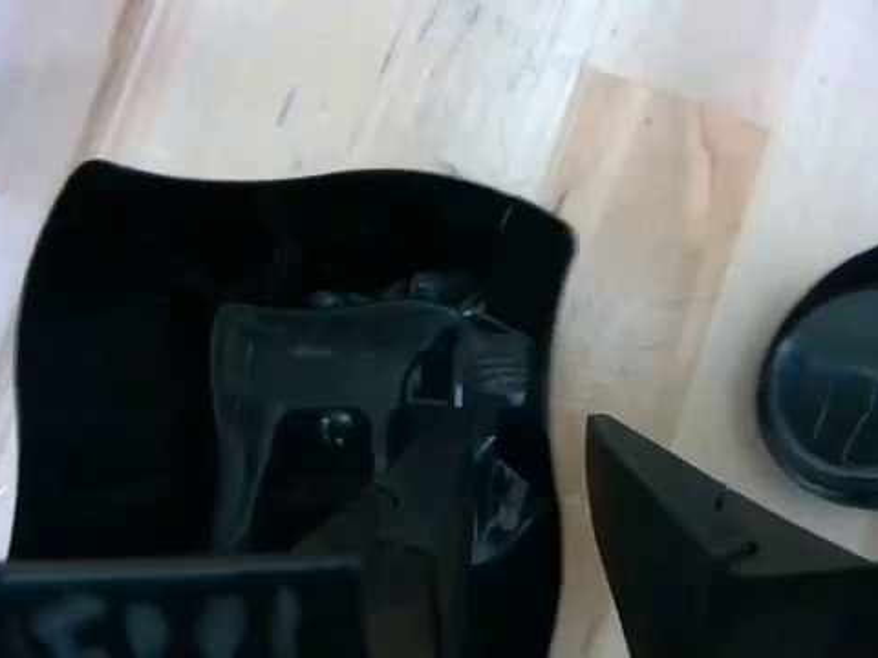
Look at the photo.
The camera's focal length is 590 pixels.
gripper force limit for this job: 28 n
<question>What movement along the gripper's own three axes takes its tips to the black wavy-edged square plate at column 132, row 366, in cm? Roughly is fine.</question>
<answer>8 to the left / 1 up / 1 forward</answer>
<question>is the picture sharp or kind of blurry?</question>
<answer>kind of blurry</answer>
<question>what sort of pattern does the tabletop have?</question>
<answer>wood grain</answer>
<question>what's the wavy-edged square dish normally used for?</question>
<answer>serving food</answer>
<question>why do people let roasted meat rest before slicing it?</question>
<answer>resting helps the meat hold on to its juices when it's cut.</answer>
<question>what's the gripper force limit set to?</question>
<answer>28 n</answer>
